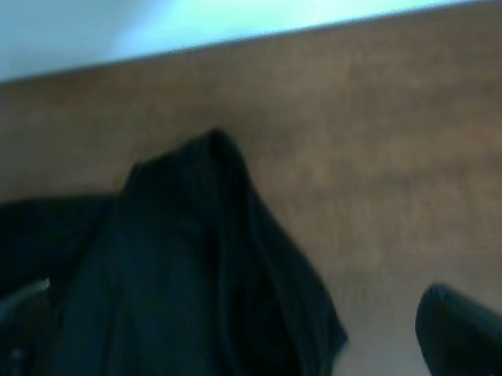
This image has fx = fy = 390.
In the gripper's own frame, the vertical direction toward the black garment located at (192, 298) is down.
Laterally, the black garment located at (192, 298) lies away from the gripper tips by 2.4 centimeters to the left.
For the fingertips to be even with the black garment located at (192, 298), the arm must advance 8.2 centimeters.
